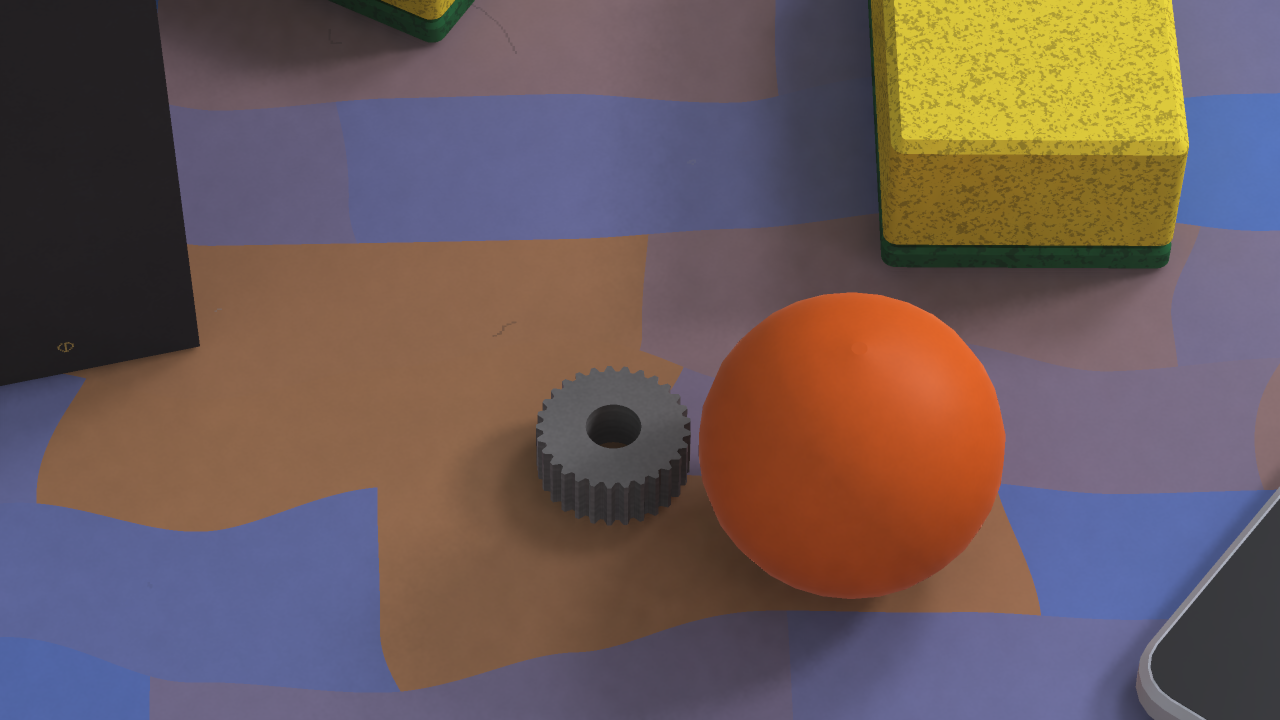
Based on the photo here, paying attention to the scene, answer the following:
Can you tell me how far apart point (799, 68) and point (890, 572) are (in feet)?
0.50

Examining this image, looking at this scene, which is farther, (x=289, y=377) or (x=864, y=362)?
(x=289, y=377)

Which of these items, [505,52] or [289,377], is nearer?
[289,377]

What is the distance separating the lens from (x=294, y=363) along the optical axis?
2.499 ft

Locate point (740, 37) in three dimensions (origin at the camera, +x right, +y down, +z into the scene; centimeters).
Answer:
(2.1, -6.9, 81.8)

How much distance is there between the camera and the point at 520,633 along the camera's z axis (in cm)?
72.1

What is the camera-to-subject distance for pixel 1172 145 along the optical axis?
75.1 centimetres

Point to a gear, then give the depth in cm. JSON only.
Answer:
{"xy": [611, 470], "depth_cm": 73.1}

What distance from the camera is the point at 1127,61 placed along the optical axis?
764 millimetres

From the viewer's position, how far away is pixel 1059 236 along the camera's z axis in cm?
77.0

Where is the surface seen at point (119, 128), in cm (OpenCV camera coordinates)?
(-9.6, -4.3, 71.0)

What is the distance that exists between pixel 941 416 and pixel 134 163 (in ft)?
0.52

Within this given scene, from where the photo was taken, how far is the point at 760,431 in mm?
692

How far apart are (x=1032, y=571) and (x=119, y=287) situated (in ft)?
0.60

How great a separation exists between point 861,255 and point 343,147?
0.11m

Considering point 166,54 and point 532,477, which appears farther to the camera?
point 166,54

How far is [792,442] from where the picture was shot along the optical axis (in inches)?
27.09

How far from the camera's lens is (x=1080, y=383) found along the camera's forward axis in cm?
76.0
